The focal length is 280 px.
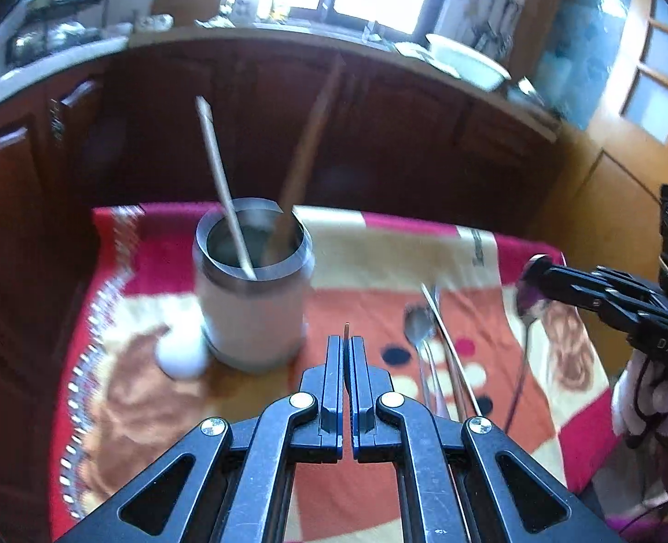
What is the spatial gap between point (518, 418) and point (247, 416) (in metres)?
0.32

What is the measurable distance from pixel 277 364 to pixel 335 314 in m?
0.09

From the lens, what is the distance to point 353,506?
181 millimetres

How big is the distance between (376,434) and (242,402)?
200mm

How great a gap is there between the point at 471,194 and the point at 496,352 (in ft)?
3.21

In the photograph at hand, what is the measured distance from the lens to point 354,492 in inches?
7.51

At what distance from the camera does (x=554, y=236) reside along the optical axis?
95.2 centimetres

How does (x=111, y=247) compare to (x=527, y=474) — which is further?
(x=111, y=247)

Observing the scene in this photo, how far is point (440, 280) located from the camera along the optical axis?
385 millimetres

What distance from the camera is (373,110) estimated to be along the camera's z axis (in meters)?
0.84

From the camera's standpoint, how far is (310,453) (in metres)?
0.07

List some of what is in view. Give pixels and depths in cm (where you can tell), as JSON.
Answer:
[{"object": "wooden utensil", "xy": [300, 170]}, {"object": "pale chopstick", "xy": [222, 184]}, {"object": "white utensil holder", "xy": [250, 313], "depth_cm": 19.1}, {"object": "steel spoon", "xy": [525, 287], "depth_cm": 13.7}]

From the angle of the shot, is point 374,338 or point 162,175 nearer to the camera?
point 374,338

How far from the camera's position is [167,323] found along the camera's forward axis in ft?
0.86

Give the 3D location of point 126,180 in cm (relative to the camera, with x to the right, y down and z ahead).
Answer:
(-83.8, -36.9, 87.5)

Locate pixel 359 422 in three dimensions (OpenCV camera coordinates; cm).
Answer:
(0.7, 4.3, 7.2)

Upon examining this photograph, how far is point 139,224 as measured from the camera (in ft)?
0.96

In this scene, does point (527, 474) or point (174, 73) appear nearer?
point (527, 474)
